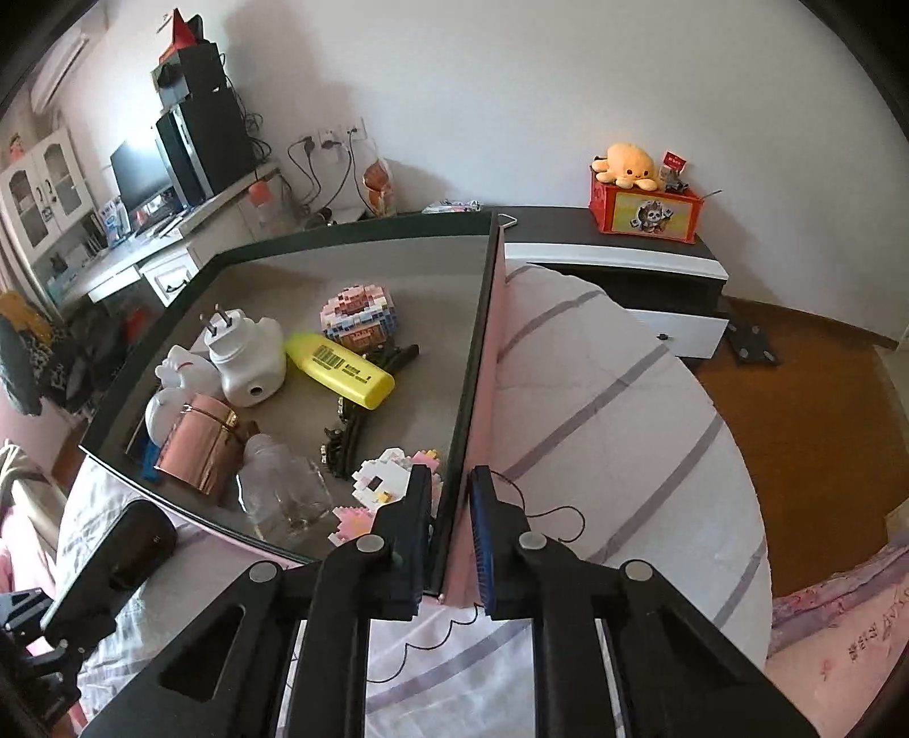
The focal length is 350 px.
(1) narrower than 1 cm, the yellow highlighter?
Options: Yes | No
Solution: No
